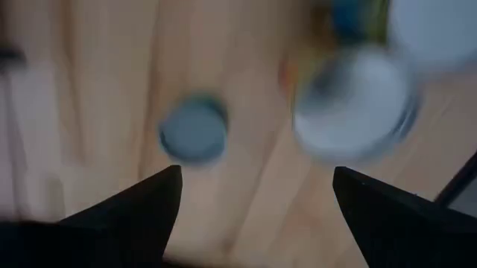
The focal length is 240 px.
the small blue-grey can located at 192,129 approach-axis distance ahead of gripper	4 inches
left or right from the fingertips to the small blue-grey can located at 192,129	left
